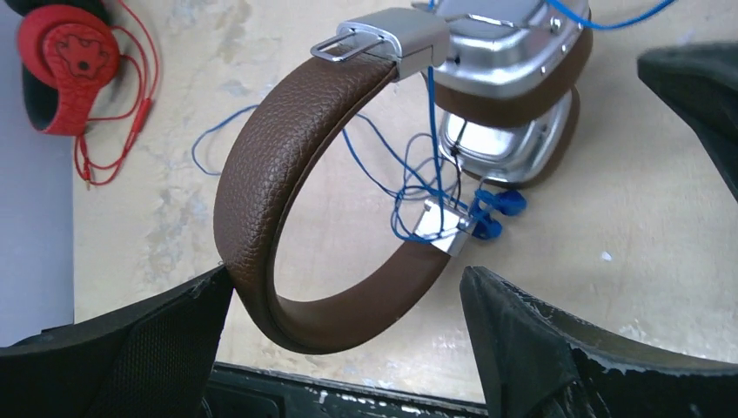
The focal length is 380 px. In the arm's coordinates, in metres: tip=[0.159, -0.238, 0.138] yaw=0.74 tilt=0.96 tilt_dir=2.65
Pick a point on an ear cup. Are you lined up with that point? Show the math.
Ear cup: at (44, 21)
Where the gripper would land if lowered vertically: (413, 263)
Error right in the image ~ -0.366 m
Error up in the image ~ 0.219 m
Image right, in the arm's axes = (cos(yaw), sin(yaw)) = (cos(0.74), sin(0.74)) = (0.738, 0.674)
Image up, in the arm's axes = (-sin(yaw), cos(yaw)) = (-0.674, 0.738)
Move = error right * image right + error up * image up = -0.366 * (0.738, 0.674) + 0.219 * (-0.674, 0.738) = (-0.418, -0.085) m
New position = tip + move = (0.159, -0.238) + (-0.418, -0.085) = (-0.259, -0.323) m
Distance to move = sqrt((-0.418)**2 + (-0.085)**2) = 0.427 m
Lined up (within 0.02 m)? 0.427 >= 0.02, so no
